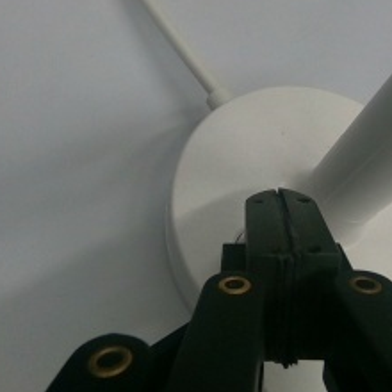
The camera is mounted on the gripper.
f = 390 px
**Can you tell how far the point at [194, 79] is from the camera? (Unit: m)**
Approx. 0.174m.

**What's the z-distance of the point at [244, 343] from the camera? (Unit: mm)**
Approx. 56mm.

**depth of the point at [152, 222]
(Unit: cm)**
Approx. 14.5cm.

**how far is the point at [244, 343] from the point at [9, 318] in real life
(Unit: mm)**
Approx. 98mm.

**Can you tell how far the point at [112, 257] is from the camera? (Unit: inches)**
Approx. 5.5in.

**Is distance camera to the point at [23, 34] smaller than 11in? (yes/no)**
Yes.

